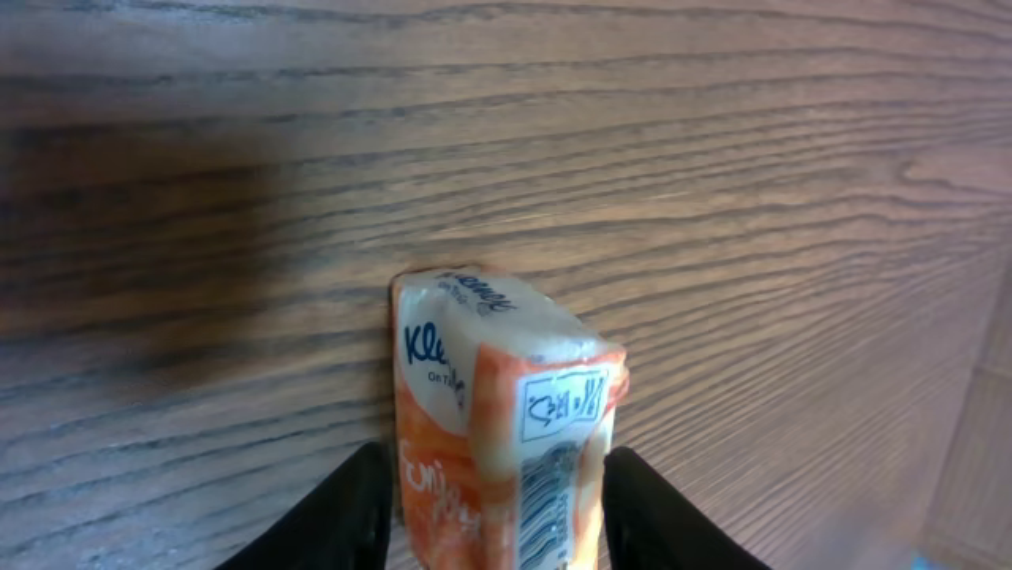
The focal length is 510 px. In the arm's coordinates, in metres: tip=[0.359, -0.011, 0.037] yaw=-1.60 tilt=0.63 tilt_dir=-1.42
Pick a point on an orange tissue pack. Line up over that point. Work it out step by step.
Orange tissue pack: pixel (503, 398)
Spot straight below the gripper: (500, 471)
Offset right in the image ≈ -0.006 m
Offset up in the image ≈ 0.021 m
Image right, in the arm's axes = (cos(yaw), sin(yaw)) = (cos(-1.60), sin(-1.60)) = (-0.029, -1.000)
Image up, in the arm's axes = (-sin(yaw), cos(yaw)) = (1.000, -0.029)
Move = offset right × image right + offset up × image up = -0.006 × (-0.029, -1.000) + 0.021 × (1.000, -0.029) = (0.021, 0.005) m
Target = tip + move = (0.359, -0.011) + (0.021, 0.005) = (0.380, -0.006) m
Distance to move = √(0.021² + 0.005²) = 0.022 m
Lined up before moving (within 0.02 m)? 0.022 ≥ 0.02, so no
